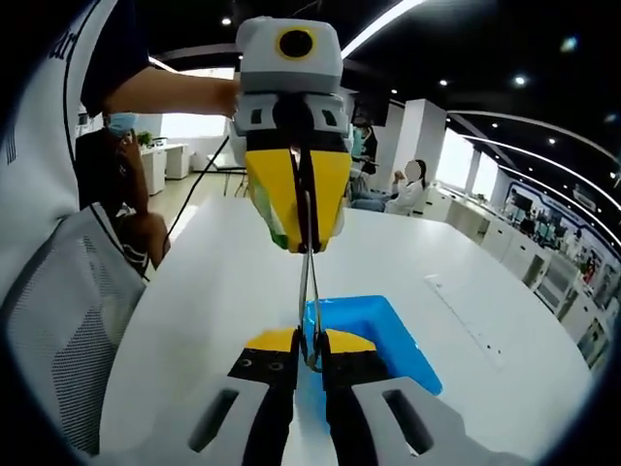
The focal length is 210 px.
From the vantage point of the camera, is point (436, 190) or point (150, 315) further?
point (436, 190)

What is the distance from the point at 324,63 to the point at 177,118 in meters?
4.866

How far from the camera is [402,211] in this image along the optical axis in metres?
2.019

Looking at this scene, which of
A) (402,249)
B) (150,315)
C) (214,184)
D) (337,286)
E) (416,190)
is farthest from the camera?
(214,184)

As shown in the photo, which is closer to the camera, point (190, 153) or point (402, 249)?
point (402, 249)

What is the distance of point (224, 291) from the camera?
0.297 m

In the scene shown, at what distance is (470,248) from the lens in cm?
71.6

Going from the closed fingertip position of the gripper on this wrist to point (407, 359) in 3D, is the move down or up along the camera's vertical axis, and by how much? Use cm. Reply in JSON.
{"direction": "down", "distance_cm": 9.0}

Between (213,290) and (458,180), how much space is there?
19.515ft

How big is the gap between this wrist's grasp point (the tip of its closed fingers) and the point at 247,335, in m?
0.155

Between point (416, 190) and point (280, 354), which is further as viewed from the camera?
point (416, 190)

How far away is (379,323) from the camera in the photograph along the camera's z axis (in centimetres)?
26.8

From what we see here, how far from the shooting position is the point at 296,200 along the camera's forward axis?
0.271 feet

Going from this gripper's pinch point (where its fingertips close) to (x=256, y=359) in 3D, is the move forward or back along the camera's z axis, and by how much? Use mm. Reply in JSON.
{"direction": "back", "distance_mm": 53}

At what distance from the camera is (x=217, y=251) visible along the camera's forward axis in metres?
0.388

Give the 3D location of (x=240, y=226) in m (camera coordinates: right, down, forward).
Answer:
(-0.185, -0.029, 0.505)

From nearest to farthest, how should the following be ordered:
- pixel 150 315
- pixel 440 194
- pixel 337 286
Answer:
pixel 150 315, pixel 337 286, pixel 440 194

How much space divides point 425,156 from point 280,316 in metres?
4.466

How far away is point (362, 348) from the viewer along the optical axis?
8.3cm

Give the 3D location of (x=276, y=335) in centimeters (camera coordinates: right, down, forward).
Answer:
(-1.8, 4.9, 9.4)

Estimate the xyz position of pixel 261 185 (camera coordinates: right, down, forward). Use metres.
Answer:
(-0.022, -0.022, 0.085)

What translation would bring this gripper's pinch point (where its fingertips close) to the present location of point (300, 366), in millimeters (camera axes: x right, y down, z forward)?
(-18, 92, 85)

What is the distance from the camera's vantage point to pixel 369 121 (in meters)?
1.627

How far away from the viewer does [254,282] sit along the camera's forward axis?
1.086 feet

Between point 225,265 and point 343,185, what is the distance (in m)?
0.325

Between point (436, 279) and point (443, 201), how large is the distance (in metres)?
2.907

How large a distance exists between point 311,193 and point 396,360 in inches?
9.79
